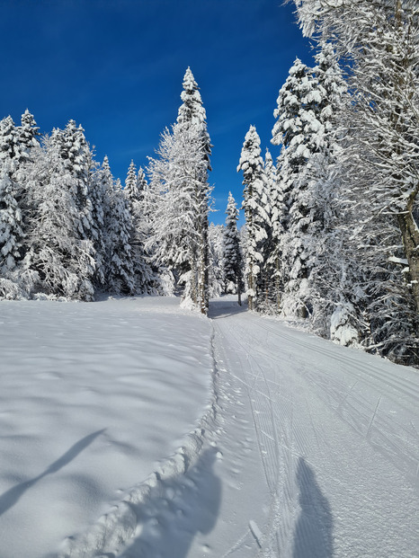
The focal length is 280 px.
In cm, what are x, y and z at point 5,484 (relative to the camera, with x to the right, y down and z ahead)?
(-139, 140, 191)

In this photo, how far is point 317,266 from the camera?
11344 mm

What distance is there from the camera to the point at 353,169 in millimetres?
7469

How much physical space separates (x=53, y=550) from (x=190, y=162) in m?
18.2

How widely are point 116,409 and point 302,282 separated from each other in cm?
1327

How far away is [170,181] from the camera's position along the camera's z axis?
55.9ft

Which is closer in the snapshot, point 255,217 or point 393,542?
point 393,542

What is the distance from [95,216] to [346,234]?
72.1 ft

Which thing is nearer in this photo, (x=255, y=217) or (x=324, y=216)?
(x=324, y=216)

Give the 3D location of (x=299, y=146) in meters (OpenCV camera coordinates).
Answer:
(4.77, -6.98, 14.81)

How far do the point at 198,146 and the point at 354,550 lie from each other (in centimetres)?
1886

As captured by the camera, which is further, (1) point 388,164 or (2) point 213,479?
(1) point 388,164

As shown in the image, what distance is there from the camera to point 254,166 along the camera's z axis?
80.4 ft

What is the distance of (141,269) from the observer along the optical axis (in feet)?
98.7

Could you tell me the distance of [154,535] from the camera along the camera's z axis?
192 centimetres

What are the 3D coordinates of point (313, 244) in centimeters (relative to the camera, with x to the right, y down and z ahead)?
(423, -139, 1142)

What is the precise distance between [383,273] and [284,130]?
10965 millimetres

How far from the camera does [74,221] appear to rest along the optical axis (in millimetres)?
21125

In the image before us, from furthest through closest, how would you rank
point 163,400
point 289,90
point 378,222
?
1. point 289,90
2. point 378,222
3. point 163,400

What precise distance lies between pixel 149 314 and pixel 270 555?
12.4m

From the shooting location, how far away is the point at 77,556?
1.60 meters

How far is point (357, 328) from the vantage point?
1012 cm

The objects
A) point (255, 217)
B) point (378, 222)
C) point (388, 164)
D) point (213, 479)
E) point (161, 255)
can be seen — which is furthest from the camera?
point (255, 217)
